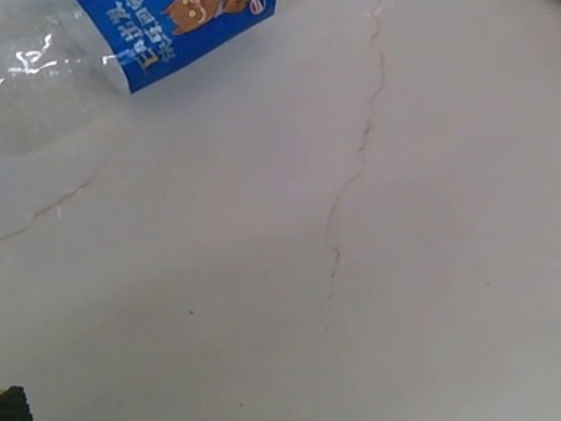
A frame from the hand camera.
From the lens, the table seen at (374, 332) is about 23.7 cm away.
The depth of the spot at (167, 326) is 23.7 cm.
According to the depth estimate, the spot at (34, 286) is 24.4 cm from the camera.
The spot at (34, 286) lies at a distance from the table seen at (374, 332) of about 13.0 cm.
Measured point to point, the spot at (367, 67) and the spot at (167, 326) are 15.2 cm apart.
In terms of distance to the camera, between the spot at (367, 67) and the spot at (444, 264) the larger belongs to the spot at (367, 67).
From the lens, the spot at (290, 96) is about 28.9 cm away.
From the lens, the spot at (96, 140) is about 27.5 cm away.
